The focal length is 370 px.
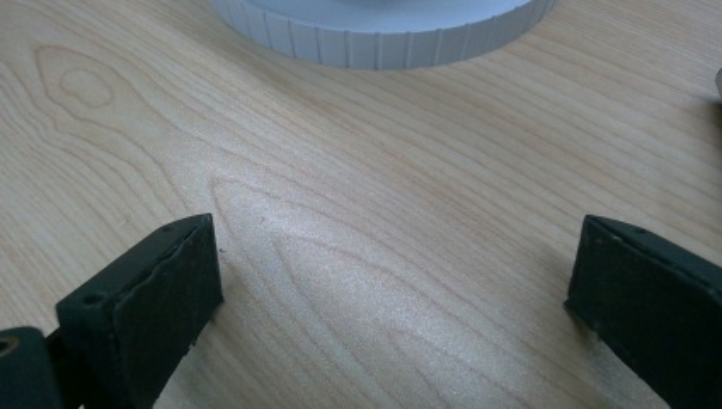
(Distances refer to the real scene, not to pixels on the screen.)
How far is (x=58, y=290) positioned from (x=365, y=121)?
0.099 m

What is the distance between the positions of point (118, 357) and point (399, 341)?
5.9 cm

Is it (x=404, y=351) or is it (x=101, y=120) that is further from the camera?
(x=101, y=120)

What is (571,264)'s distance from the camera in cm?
9.8

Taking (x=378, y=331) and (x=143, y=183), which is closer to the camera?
(x=378, y=331)

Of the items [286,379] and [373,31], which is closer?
[286,379]

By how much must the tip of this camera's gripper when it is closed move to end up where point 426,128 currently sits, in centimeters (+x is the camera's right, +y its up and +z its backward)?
(1.3, 3.1, -0.8)

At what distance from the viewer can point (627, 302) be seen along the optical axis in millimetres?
68

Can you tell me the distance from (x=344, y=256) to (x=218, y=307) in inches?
1.37

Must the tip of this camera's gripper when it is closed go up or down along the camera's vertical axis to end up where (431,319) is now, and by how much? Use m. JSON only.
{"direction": "down", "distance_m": 0.022}

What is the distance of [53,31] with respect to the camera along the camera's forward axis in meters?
0.145

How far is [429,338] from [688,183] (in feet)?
0.303

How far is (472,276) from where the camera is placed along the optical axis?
0.097 m

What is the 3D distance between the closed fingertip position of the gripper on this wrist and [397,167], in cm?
1.8

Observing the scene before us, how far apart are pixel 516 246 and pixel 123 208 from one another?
11.3 centimetres

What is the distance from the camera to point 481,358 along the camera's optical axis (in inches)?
3.46

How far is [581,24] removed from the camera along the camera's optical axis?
14.3cm

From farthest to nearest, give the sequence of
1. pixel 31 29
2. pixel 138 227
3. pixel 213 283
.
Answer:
pixel 31 29, pixel 138 227, pixel 213 283

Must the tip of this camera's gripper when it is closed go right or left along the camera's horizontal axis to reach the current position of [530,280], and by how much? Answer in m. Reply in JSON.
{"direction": "right", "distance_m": 0.036}

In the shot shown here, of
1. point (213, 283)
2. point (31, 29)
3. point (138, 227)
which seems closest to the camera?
point (213, 283)

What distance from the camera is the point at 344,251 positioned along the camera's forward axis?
0.101 meters

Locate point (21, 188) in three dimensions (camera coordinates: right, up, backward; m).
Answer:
(-0.103, 0.005, -0.112)

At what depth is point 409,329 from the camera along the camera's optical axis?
91 millimetres

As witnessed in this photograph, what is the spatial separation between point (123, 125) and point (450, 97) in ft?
0.361

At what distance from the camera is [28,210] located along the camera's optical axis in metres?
0.108

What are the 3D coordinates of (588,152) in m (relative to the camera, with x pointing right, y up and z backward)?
(0.072, 0.016, -0.115)

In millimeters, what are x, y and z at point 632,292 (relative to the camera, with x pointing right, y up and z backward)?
(50, -16, -67)
